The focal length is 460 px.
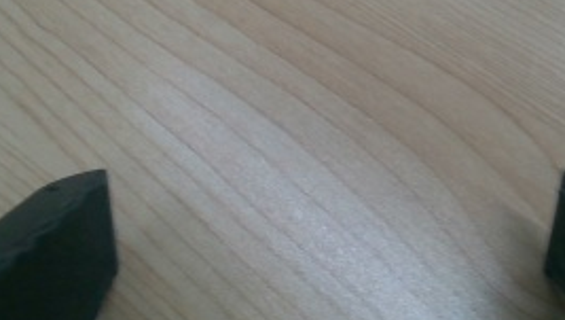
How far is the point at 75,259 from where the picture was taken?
0.239ft

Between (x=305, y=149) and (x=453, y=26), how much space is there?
5.7cm

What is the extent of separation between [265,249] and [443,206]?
1.64 inches

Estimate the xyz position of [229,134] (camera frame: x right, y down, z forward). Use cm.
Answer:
(-1.3, -0.6, 11.4)

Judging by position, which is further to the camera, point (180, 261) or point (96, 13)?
point (96, 13)

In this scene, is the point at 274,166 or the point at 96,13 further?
the point at 96,13

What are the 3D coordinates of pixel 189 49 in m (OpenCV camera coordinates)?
(-0.025, -0.030, 0.126)

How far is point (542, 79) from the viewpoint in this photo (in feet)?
0.391

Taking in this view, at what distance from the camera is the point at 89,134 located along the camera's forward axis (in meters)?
0.115

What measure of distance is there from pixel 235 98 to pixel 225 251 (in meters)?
0.040

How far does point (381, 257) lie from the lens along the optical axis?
10.0 cm

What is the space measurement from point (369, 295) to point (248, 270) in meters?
0.026

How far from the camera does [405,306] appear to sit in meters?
0.096

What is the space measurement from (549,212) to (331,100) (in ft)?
0.188

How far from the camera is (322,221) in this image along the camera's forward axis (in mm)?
104

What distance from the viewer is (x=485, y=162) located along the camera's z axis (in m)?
0.109

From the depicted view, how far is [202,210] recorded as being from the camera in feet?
0.347

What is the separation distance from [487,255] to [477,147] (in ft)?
0.088

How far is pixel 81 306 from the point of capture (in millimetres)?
75

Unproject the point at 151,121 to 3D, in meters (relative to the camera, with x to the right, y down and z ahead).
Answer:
(-0.033, -0.010, 0.116)
